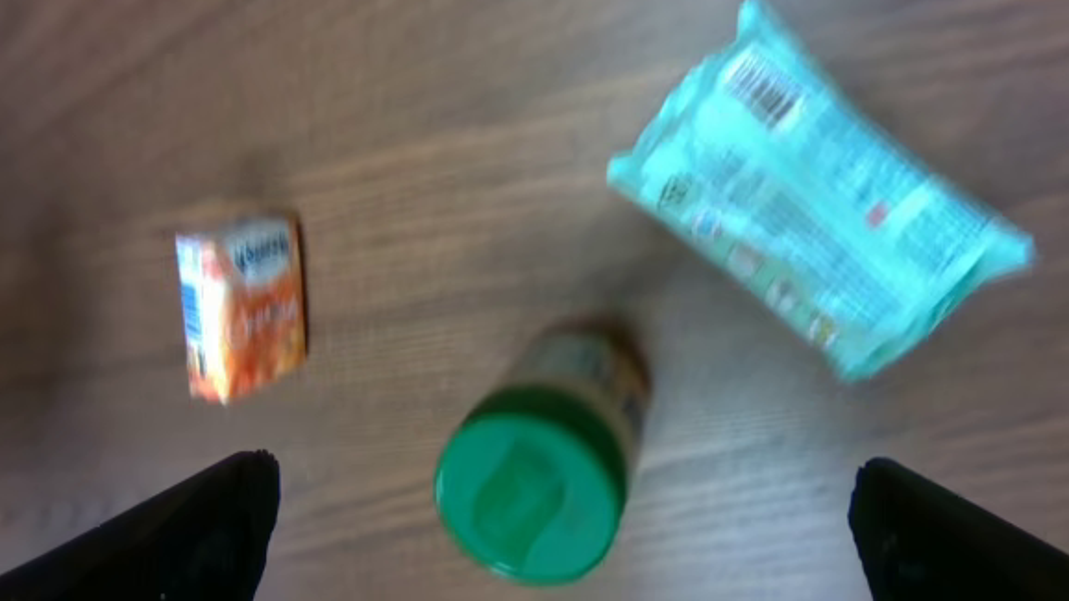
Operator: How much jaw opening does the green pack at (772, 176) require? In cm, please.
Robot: About 6.9 cm across.
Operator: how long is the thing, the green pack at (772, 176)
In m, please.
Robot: Looks like 0.123 m.
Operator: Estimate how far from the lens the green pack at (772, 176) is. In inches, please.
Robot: The camera is 8.3 in from the green pack at (772, 176).
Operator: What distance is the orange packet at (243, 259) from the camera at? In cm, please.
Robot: 26.1 cm, roughly.
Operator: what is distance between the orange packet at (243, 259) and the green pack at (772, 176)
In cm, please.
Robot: Roughly 22.1 cm in a straight line.
